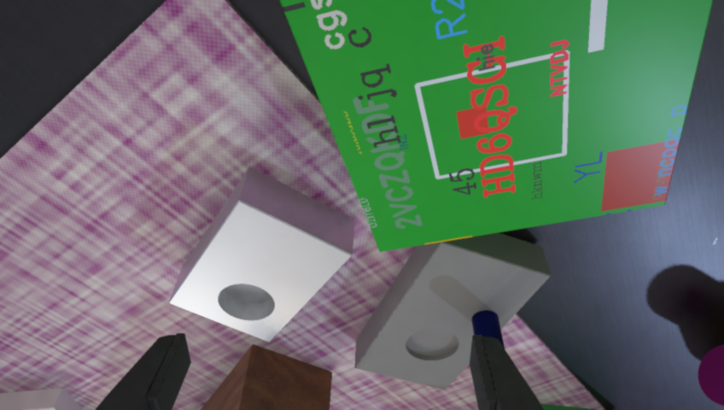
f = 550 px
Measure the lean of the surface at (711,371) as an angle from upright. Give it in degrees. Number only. 0
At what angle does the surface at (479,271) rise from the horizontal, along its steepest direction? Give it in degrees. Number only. 0
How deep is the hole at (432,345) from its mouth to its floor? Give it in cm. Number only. 0.3
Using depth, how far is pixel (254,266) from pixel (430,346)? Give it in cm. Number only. 10.2
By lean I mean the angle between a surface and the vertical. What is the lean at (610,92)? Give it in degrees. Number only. 82
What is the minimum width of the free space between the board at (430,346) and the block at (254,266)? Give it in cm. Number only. 3.2
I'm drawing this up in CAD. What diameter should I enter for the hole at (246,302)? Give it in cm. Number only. 2.6
